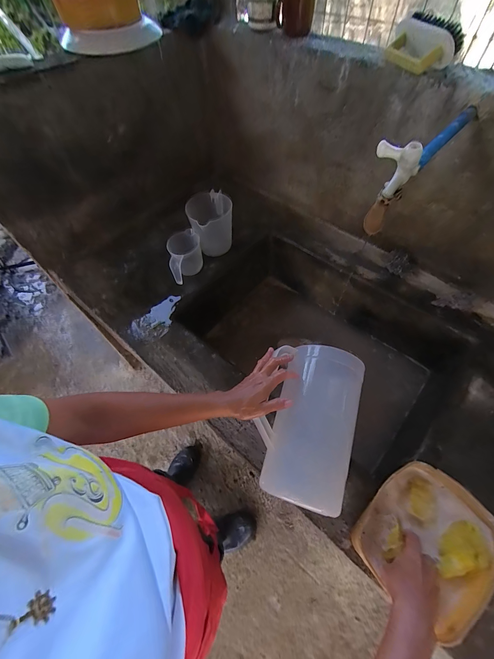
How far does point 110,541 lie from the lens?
8.53 inches

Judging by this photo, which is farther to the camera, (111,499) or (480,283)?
(480,283)

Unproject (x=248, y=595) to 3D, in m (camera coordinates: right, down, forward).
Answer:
(0.006, 0.923, 0.951)

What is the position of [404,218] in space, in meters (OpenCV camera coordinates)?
(0.413, -0.292, 0.718)

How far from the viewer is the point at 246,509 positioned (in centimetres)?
110.9

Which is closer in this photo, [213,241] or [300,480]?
[300,480]

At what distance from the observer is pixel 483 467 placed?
523mm

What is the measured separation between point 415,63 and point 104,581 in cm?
85.3

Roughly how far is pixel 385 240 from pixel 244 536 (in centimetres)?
112.0

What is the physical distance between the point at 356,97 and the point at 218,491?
1314mm

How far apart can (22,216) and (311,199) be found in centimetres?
77.6

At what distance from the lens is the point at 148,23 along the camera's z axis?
64.0 centimetres

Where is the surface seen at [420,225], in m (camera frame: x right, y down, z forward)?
(0.441, -0.264, 0.695)

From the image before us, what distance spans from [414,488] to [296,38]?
0.976 metres

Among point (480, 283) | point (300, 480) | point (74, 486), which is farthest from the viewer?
point (480, 283)

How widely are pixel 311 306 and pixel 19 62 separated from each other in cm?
90.0

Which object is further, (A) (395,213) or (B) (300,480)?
(A) (395,213)

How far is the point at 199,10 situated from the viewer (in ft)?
2.503

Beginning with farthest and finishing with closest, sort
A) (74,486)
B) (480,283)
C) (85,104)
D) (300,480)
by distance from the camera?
1. (480,283)
2. (85,104)
3. (300,480)
4. (74,486)

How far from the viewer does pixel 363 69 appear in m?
0.564

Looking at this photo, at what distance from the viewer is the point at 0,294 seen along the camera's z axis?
5.458ft

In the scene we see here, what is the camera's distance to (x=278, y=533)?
106.1cm

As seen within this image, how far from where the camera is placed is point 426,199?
0.652 metres
